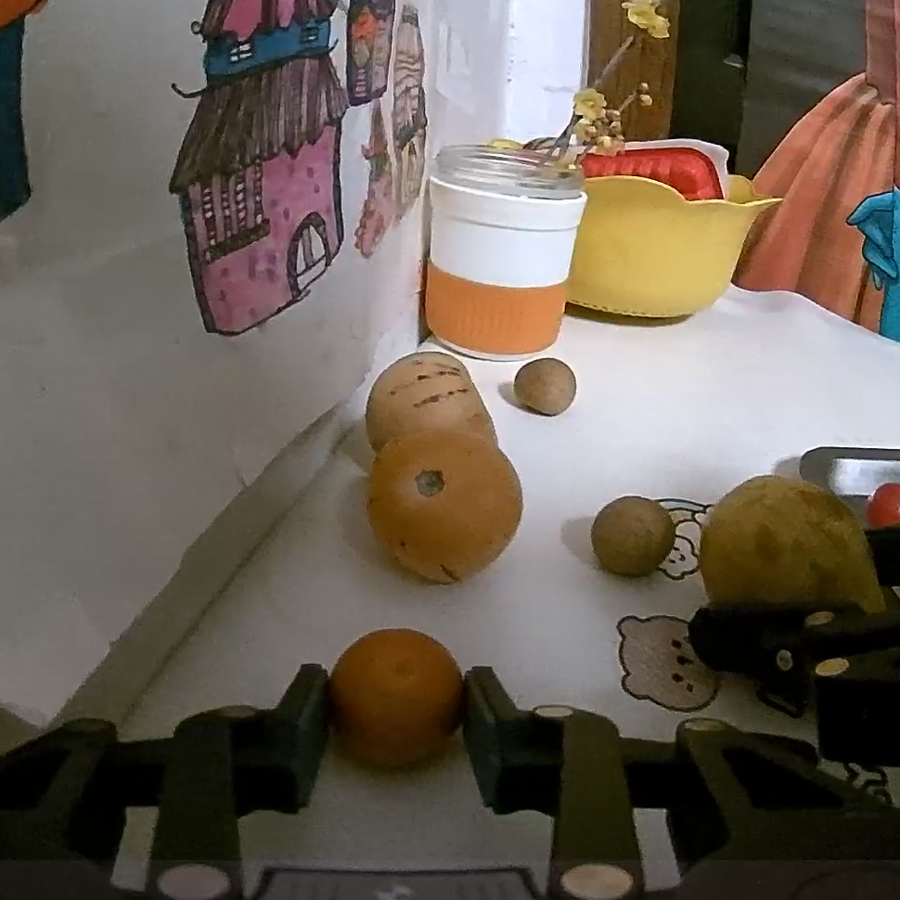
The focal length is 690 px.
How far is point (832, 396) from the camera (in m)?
0.364
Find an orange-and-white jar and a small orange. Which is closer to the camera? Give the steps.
Orange-and-white jar: pixel (505, 210), depth ≈ 31.2 cm
Small orange: pixel (396, 691), depth ≈ 14.3 cm
Comparison: 14.3 < 31.2
Answer: small orange
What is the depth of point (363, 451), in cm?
27.1
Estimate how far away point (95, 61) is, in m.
0.101
